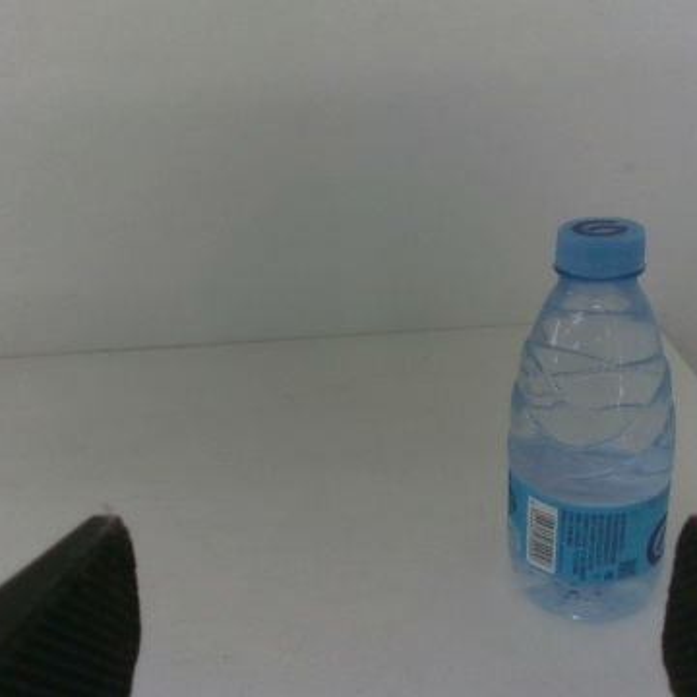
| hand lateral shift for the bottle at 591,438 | 83 mm to the right |
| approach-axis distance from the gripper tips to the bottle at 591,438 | 204 mm |
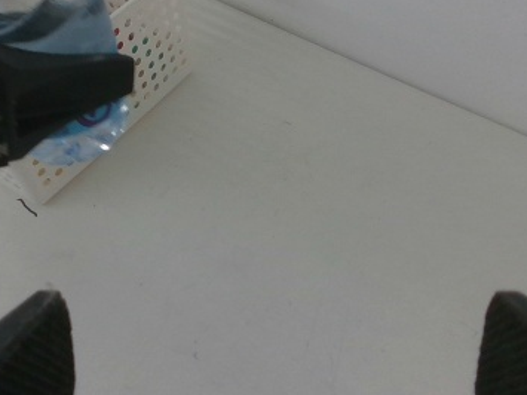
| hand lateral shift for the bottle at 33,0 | 97 mm to the left |
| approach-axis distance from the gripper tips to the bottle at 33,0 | 199 mm |
